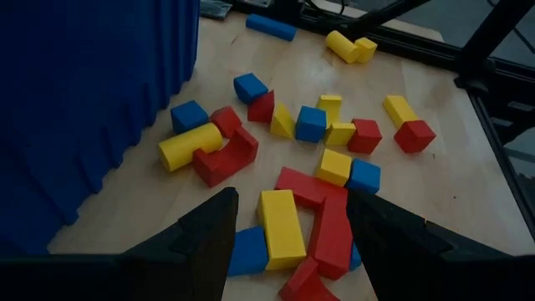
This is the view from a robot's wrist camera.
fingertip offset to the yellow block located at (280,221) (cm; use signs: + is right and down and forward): [+0, +8, +10]
